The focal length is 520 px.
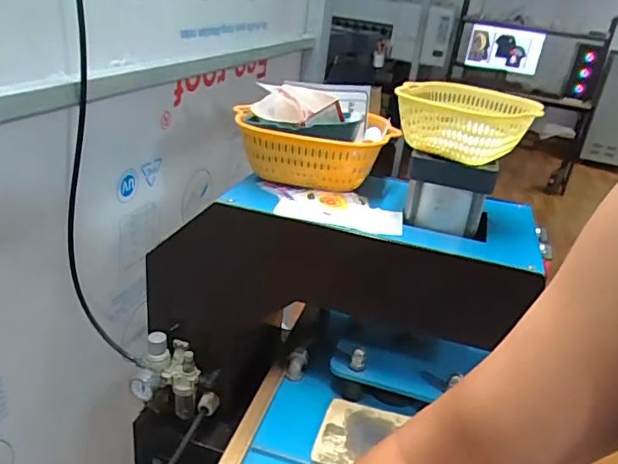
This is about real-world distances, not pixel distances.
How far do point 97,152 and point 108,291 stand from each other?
0.845 feet

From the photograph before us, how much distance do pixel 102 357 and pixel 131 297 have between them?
147 millimetres

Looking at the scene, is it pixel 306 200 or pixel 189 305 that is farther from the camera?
pixel 189 305

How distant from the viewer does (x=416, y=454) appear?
1.265ft

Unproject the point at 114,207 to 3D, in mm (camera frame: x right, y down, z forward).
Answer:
(-326, -42, 880)

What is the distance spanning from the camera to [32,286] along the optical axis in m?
0.713

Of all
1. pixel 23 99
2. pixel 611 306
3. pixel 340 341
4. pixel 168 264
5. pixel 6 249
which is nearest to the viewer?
pixel 611 306

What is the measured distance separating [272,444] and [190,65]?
62.3 centimetres

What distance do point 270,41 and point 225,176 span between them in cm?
35.7

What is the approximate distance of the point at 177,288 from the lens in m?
0.786

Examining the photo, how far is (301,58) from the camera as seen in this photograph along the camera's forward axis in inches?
56.86

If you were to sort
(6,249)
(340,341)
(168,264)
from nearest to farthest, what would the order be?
(6,249), (168,264), (340,341)

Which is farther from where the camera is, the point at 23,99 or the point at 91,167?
the point at 91,167

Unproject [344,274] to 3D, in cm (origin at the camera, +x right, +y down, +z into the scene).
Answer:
(5.0, 6.1, 75.2)

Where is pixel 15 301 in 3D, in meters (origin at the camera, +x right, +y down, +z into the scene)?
(-0.387, 0.092, 0.692)

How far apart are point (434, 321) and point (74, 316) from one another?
21.74 inches

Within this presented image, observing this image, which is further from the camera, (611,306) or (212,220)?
(212,220)

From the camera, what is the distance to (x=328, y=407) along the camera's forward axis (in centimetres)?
77.0

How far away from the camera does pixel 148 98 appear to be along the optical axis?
2.780 feet

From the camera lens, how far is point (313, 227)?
0.690 m

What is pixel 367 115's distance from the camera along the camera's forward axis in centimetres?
88.4

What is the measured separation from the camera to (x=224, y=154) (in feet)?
4.239

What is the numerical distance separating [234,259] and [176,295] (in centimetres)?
12.0
